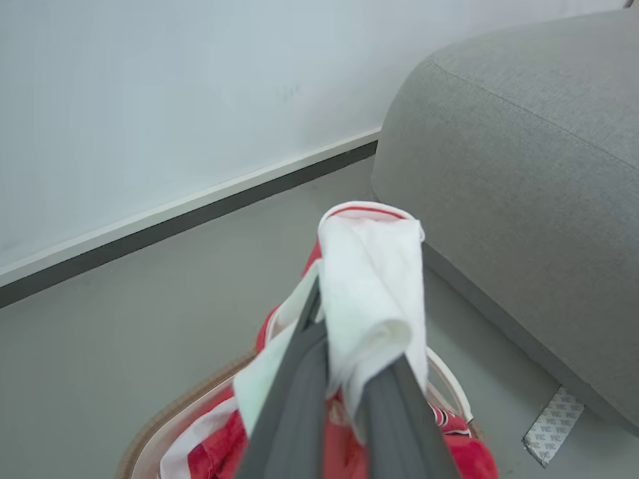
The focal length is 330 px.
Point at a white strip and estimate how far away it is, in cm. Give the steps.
Location: (553, 426)
Edge pixels: (538, 415), (567, 436)
Size in pixels = sqrt((567 - 538)^2 + (436 - 415)^2) = 36 px
Actual size ≈ 4.7 cm
Distance = focal length * actual size / size in pixels = 330 * 4.7 / 36 = 43.1 cm
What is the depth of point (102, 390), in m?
0.44
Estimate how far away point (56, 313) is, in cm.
50.1
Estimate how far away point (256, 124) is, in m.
0.58
